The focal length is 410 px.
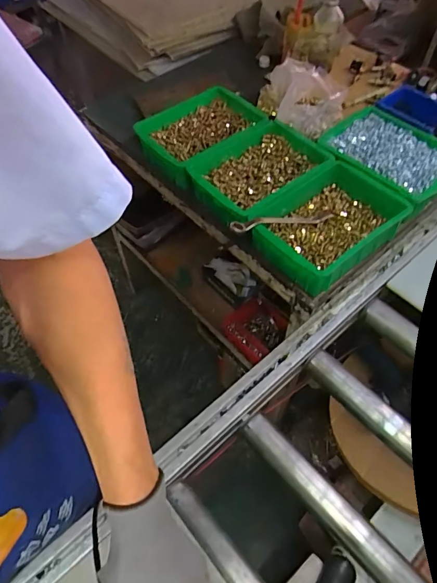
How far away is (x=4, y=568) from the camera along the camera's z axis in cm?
37.6

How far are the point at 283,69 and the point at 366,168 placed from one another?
0.344m

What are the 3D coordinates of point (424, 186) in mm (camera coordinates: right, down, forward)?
(397, -203, 782)

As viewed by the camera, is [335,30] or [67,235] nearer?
[67,235]

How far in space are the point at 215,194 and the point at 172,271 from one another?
54.0 centimetres

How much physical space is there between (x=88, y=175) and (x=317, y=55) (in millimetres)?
1004

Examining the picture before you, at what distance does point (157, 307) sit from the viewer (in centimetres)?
156.2

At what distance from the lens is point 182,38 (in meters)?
1.178

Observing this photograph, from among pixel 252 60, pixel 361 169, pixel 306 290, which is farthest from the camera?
pixel 252 60

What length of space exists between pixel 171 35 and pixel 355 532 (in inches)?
49.11

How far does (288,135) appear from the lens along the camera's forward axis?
84.6 centimetres

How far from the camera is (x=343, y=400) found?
0.630m

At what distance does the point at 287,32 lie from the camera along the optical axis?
39.03 inches

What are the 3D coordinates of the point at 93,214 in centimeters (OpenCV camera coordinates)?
(-7.8, -4.8, 25.2)

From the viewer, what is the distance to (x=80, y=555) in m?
0.504

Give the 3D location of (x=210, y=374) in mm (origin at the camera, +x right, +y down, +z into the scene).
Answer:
(-28, 287, 1413)

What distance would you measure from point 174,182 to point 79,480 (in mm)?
581

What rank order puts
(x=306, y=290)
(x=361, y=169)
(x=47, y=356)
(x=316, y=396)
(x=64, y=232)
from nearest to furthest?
(x=64, y=232)
(x=47, y=356)
(x=306, y=290)
(x=361, y=169)
(x=316, y=396)

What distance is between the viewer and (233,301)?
112.7 cm

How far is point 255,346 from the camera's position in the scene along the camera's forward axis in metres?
1.030

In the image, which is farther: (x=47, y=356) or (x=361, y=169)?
(x=361, y=169)

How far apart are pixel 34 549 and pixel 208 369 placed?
3.321 ft

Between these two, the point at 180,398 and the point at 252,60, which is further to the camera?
the point at 180,398
